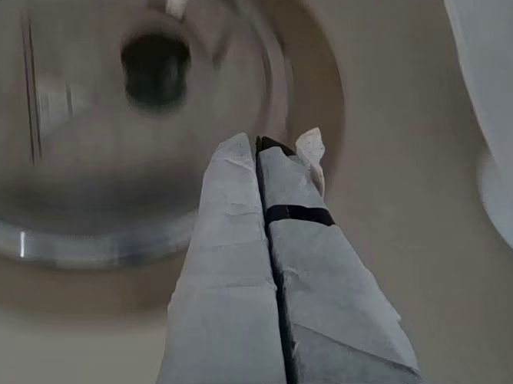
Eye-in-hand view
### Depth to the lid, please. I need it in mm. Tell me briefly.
306mm, roughly.

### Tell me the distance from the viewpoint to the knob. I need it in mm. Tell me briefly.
Roughly 299mm from the viewpoint.

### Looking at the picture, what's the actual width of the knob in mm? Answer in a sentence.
I'd put it at 39mm.

